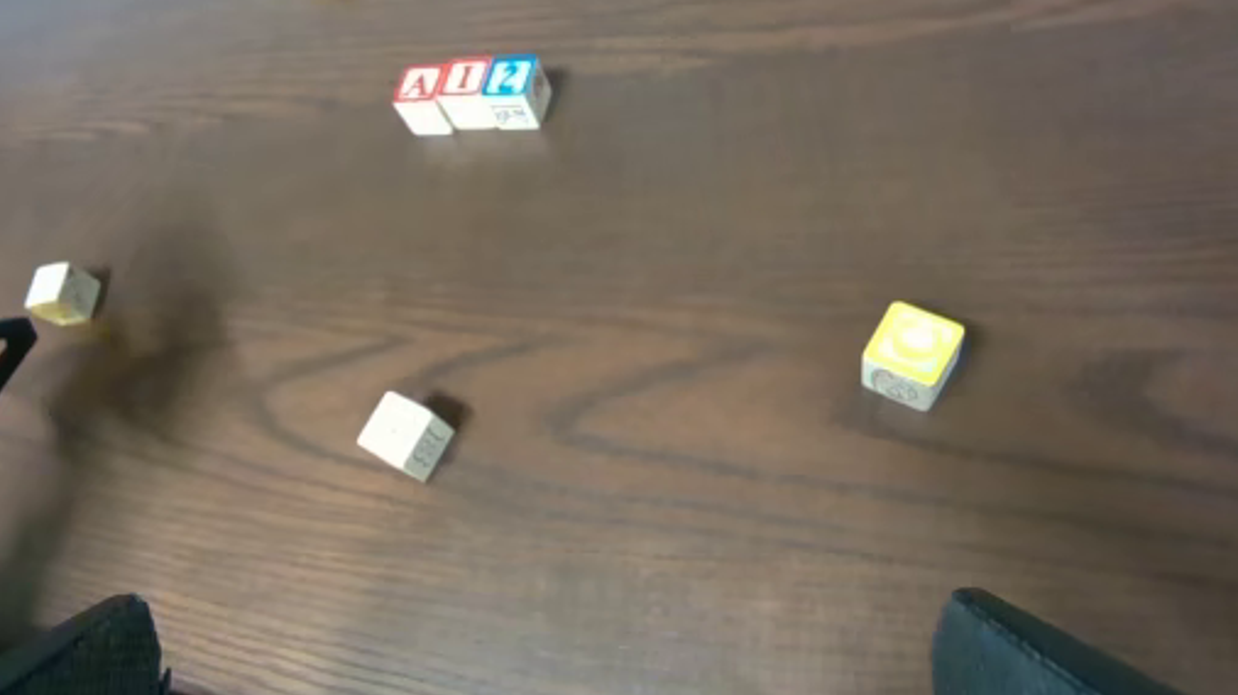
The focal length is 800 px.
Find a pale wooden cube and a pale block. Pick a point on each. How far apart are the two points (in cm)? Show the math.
Pale wooden cube: at (64, 289), depth ~ 52.8 cm
Pale block: at (517, 89), depth ~ 45.7 cm
Offset across the image ~ 32.3 cm
Depth offset = 52.8 - 45.7 = 7.1 cm
Distance = sqrt(offset across the image**2 + depth offset**2) = sqrt(32.3**2 + 7.1**2) = 33.1 cm
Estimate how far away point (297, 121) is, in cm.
56.5
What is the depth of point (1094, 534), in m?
0.30
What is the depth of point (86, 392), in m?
0.52
